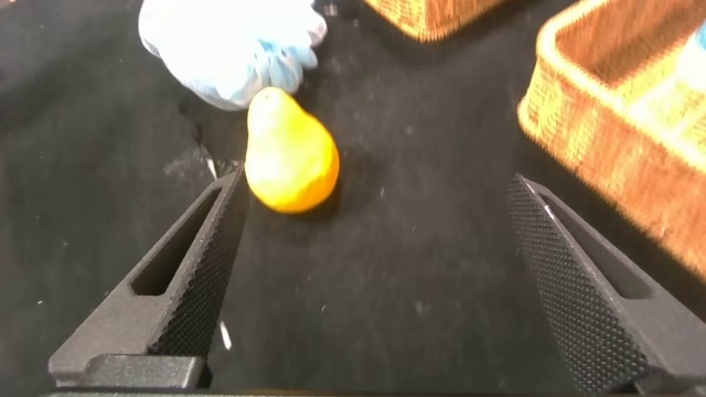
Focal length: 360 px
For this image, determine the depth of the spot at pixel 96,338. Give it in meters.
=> 0.069 metres
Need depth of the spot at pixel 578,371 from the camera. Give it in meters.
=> 0.087 metres
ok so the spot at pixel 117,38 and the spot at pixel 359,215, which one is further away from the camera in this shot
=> the spot at pixel 117,38
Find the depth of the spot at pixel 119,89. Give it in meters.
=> 0.407 metres
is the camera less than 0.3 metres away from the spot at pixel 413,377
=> yes
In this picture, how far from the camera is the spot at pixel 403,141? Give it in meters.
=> 0.291 metres
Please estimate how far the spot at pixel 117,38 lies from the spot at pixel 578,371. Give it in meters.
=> 0.576 metres
